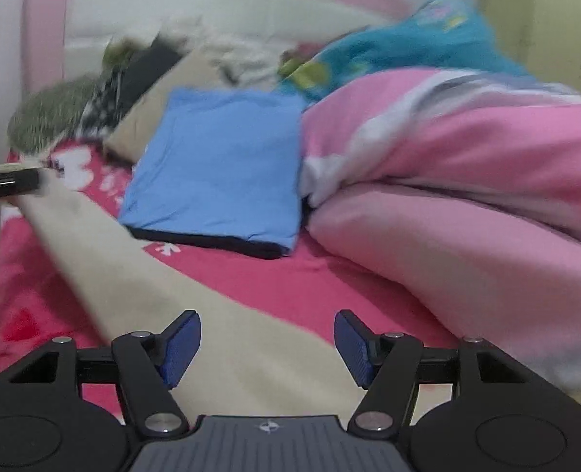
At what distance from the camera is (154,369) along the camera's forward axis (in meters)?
0.075

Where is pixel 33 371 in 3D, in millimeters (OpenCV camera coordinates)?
(-61, 33, 66)

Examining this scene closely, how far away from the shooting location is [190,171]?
0.488m

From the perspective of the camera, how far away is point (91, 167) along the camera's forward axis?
22.72 inches

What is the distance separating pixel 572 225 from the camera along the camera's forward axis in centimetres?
24.6

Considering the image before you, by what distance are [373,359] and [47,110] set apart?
0.875m

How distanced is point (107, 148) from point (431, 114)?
53.1 cm

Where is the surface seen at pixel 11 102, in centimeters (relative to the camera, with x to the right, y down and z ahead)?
(-86.7, -41.9, 82.4)

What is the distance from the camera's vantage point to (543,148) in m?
0.251

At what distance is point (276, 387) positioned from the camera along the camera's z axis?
0.836 ft

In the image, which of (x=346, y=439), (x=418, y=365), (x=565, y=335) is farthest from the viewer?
(x=565, y=335)

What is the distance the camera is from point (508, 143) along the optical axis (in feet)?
0.889

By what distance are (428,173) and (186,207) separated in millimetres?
296

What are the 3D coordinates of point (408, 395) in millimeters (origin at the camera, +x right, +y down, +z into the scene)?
(25, 33, 67)

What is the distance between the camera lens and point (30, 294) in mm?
292

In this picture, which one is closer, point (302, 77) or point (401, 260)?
point (401, 260)

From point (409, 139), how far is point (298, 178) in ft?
0.603

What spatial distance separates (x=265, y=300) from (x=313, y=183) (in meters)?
0.167

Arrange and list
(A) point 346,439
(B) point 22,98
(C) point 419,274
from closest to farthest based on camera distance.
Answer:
1. (A) point 346,439
2. (C) point 419,274
3. (B) point 22,98

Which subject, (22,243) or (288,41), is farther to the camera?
(288,41)

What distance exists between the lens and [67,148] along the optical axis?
631 mm

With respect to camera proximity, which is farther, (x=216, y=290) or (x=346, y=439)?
(x=216, y=290)

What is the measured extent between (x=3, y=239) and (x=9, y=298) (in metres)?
0.149
